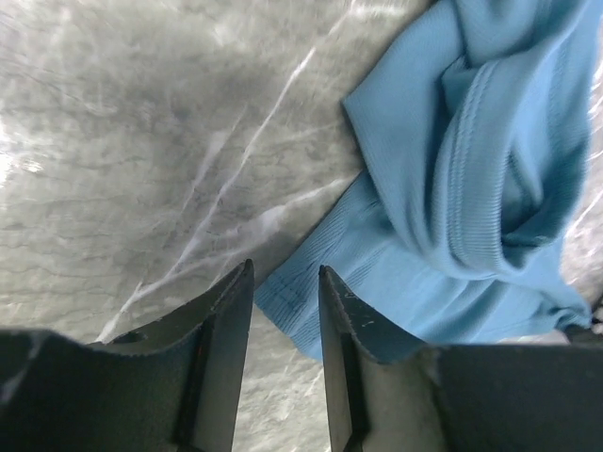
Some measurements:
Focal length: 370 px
Query: Does the ray from the fingers go within 0.04 metres of the teal cloth near x=469, y=113? Format: JSON
Result: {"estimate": false}
Query: How far ahead of your fingertips is the teal cloth near x=469, y=113, counting only the way the gripper faces, in m? Roughly is fine. Format: JSON
Result: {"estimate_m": 0.05}
